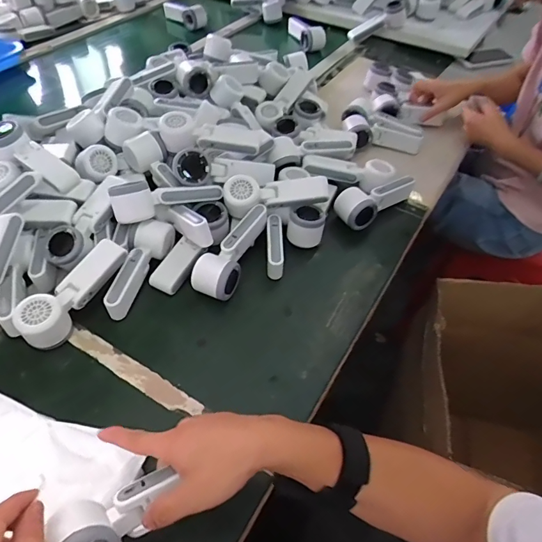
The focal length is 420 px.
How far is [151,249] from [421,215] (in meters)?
0.479

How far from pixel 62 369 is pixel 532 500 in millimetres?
522

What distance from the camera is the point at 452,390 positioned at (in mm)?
1259

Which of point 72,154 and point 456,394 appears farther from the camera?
point 456,394

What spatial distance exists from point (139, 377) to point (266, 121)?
56.8 cm

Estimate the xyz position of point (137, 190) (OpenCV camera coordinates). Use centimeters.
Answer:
(-20.7, -12.4, 65.1)

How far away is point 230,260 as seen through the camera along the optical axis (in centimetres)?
61.3

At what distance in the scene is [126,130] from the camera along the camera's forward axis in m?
0.702

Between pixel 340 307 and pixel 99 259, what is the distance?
354mm

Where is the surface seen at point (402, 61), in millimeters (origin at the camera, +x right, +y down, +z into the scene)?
(383, -608, 1222)

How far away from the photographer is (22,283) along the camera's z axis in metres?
0.594

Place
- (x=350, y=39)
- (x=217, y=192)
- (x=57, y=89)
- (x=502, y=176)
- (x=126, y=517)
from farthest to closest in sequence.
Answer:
(x=57, y=89) → (x=350, y=39) → (x=502, y=176) → (x=217, y=192) → (x=126, y=517)

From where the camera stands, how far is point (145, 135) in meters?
0.696

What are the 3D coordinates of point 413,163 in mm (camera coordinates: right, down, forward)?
(299, -225, 881)

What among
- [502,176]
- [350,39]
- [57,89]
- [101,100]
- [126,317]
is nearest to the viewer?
[126,317]

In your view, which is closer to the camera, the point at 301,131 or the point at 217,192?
the point at 217,192

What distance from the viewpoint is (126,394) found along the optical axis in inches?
20.55

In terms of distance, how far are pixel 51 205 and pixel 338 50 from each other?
37.70 inches

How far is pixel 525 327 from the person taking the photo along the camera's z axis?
0.946 meters

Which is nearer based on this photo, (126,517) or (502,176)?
(126,517)

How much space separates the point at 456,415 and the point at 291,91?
1.115 meters

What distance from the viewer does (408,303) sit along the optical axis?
1316 mm

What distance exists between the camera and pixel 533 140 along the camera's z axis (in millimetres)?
810
